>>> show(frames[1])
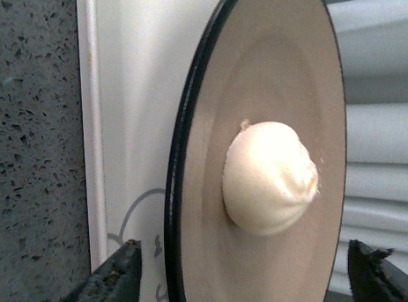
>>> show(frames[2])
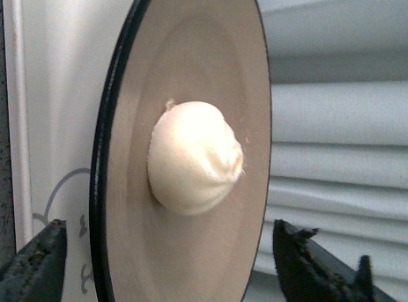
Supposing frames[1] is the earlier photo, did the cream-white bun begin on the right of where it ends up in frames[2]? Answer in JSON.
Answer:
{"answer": "yes"}
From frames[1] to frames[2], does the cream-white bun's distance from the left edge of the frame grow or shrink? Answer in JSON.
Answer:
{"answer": "shrink"}
